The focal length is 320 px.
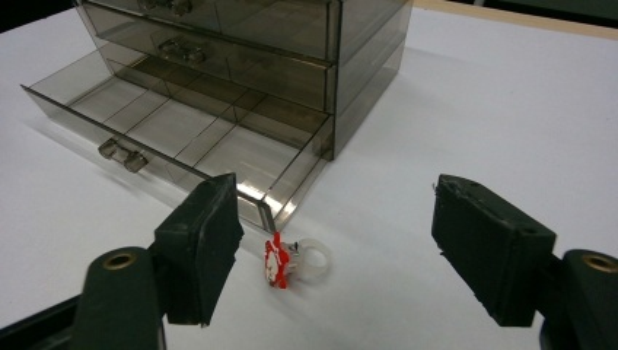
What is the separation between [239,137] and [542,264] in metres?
0.199

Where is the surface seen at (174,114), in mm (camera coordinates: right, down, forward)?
(-108, -48, 254)

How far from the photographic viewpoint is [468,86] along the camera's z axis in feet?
0.888

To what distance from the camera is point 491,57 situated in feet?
0.992

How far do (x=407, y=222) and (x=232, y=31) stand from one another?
0.151 m

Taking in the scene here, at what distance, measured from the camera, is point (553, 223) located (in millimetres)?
179

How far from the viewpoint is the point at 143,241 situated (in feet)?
0.586

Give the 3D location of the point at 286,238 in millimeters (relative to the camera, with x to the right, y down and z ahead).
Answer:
(-12, 36, 178)

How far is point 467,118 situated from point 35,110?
354 mm

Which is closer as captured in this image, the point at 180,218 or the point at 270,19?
the point at 180,218

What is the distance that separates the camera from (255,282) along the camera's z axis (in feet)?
0.530

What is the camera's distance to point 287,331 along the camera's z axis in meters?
0.145

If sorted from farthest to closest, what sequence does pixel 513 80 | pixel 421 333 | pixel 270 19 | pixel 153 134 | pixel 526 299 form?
pixel 513 80 → pixel 153 134 → pixel 270 19 → pixel 421 333 → pixel 526 299

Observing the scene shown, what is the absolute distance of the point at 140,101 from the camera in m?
0.268

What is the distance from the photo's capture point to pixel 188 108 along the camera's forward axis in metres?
0.259

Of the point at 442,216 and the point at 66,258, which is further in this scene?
the point at 66,258

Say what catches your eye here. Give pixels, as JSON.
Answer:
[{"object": "clear band", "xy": [292, 261]}]

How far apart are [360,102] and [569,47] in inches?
9.88
